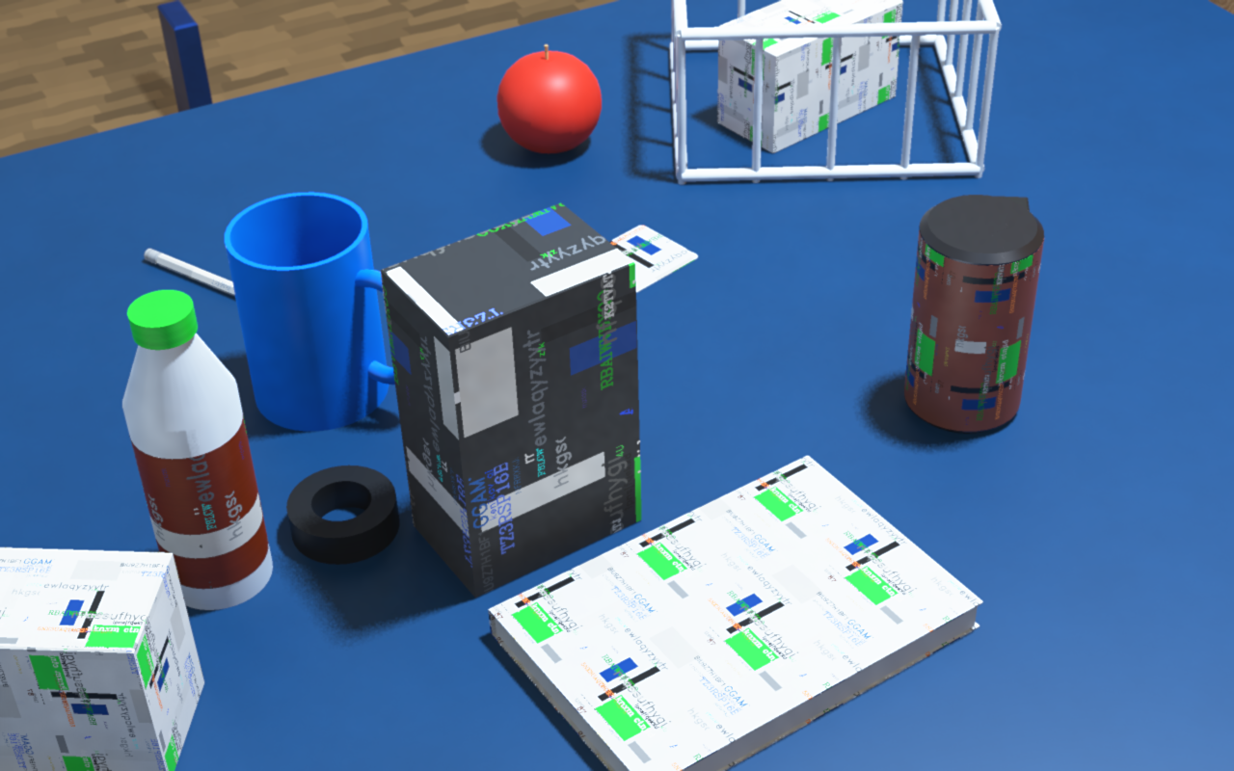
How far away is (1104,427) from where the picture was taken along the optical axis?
100.5 centimetres

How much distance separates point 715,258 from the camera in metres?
1.149

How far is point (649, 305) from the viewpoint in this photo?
1.109 m

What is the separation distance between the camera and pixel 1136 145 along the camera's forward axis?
49.10 inches

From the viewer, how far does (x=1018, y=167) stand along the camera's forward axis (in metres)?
1.228

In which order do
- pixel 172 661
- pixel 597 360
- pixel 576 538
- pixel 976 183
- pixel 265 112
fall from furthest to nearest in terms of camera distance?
pixel 265 112 → pixel 976 183 → pixel 576 538 → pixel 597 360 → pixel 172 661

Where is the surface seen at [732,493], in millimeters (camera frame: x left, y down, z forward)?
(-61, 57, 942)

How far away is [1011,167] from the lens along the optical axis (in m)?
1.228

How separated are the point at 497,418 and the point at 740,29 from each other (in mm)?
411

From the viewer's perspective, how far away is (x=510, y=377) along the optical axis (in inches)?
33.17

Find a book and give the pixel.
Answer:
(733, 624)

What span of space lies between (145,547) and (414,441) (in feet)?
0.543

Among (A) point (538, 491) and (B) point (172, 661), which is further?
(A) point (538, 491)

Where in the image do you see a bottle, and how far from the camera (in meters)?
(194, 456), 0.847 meters

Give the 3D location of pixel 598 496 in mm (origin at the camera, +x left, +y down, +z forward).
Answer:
(10, 58, 923)

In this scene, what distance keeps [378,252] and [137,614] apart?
0.429 meters

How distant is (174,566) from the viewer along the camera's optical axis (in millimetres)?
817

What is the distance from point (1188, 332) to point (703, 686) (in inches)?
16.65

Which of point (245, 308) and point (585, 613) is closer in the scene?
point (585, 613)
